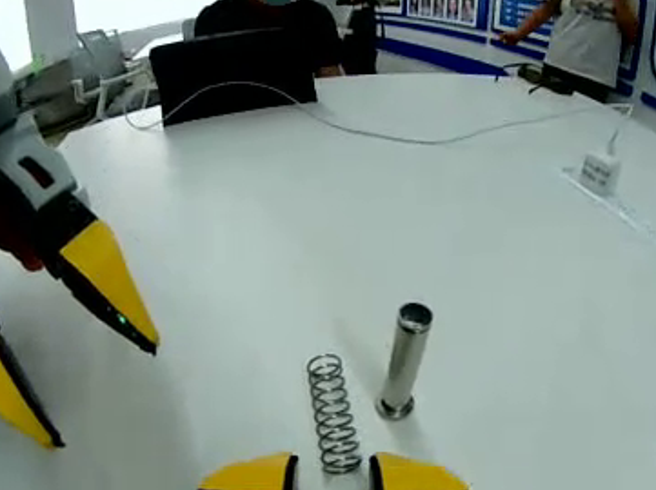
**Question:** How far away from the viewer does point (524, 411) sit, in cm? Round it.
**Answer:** Somewhere near 15 cm.

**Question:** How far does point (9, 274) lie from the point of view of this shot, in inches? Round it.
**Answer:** I'd estimate 9 in.

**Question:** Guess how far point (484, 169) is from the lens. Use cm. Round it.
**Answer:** Its depth is about 35 cm.

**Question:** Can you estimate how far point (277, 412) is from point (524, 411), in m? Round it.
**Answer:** ~0.11 m

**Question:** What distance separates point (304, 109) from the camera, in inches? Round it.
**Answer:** 20 in.

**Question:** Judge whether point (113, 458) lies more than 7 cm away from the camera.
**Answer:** Yes

